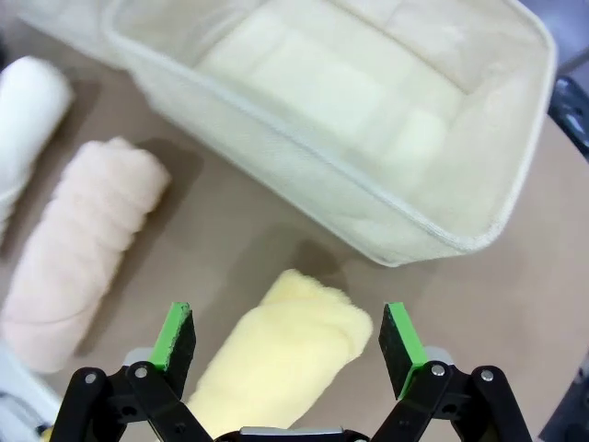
Tell me how far into the scene the point at (134, 157) sits, measured from the camera.
[A] 34.4 cm
[B] 53.9 cm
[C] 22.0 cm
[C] 22.0 cm
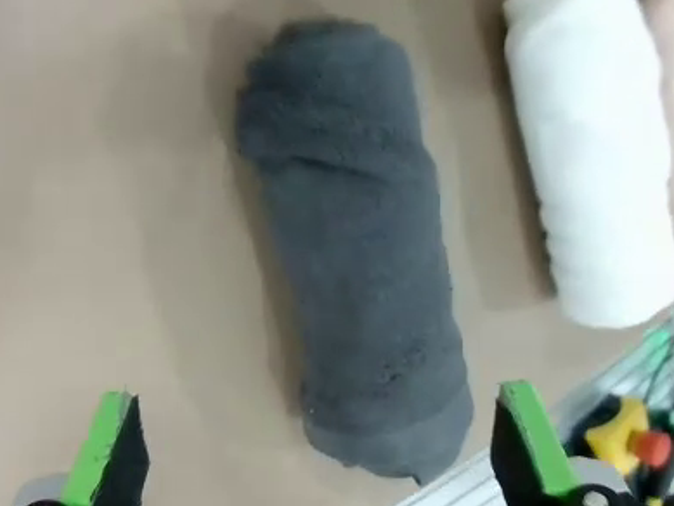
Tell me how far into the scene the point at (130, 349) sits, measured from the camera.
[A] 59.6 cm
[B] 27.1 cm
[C] 18.3 cm
[D] 40.2 cm
[B] 27.1 cm
